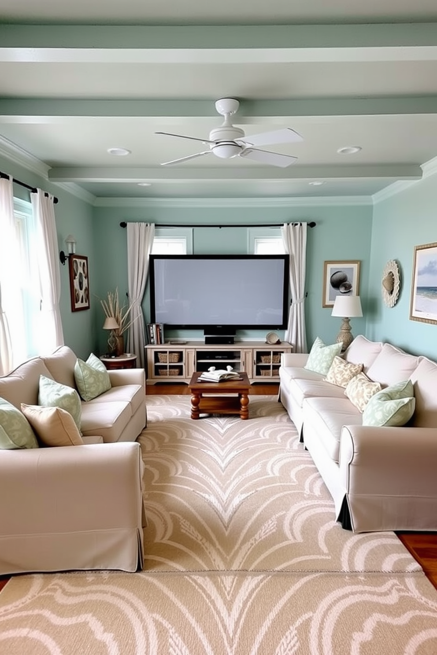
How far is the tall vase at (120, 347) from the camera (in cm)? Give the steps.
Opposite edges: (119, 334), (120, 356)
True span ~ 29.8 cm
Span in the image = sqrt((120 - 119)**2 + (356 - 334)**2) = 22 px
Focal length ~ 360 px
Depth = focal length * true span / span in the image = 360 * 29.8 / 22 = 487.6 cm
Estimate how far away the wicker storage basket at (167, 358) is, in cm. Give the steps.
Opposite edges: (157, 357), (181, 357)
True span ~ 35.3 cm
Span in the image = 181 - 157 = 24 px
Depth = focal length * true span / span in the image = 360 * 35.3 / 24 = 529.5 cm
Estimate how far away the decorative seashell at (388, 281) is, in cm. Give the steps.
Opposite edges: (390, 271), (389, 294)
True span ~ 29.3 cm
Span in the image = sqrt((390 - 389)**2 + (294 - 271)**2) = 23 px
Depth = focal length * true span / span in the image = 360 * 29.3 / 23 = 458.6 cm
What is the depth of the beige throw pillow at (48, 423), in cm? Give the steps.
Opposite edges: (21, 404), (82, 444)
True span ~ 40.3 cm
Span in the image = sqrt((82 - 21)**2 + (444 - 404)**2) = 73 px
Depth = focal length * true span / span in the image = 360 * 40.3 / 73 = 198.7 cm
